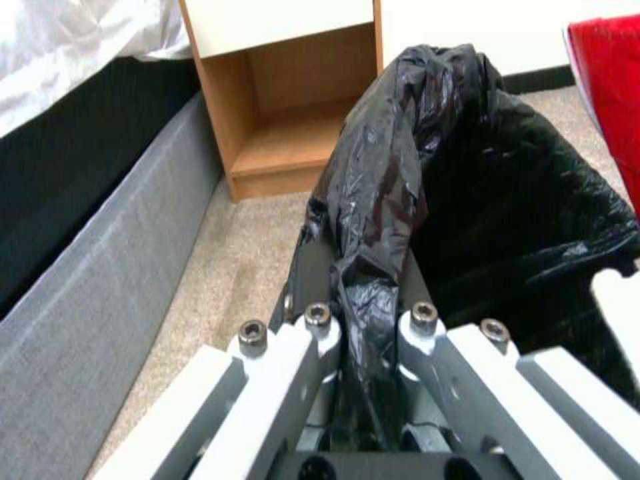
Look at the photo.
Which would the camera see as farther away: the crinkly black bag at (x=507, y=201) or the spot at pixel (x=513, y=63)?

Farther: the spot at pixel (x=513, y=63)

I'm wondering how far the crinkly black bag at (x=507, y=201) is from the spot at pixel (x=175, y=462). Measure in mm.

approx 192 mm

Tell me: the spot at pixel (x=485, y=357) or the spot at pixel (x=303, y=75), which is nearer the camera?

the spot at pixel (x=485, y=357)

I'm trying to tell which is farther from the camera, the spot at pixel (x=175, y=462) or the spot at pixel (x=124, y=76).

The spot at pixel (x=124, y=76) sits farther back.

